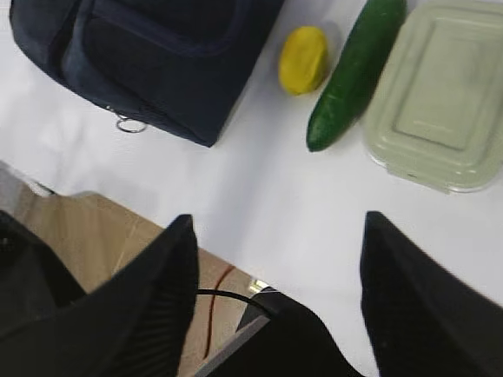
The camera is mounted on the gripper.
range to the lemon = 39.9 cm.
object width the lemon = 4.9 cm.
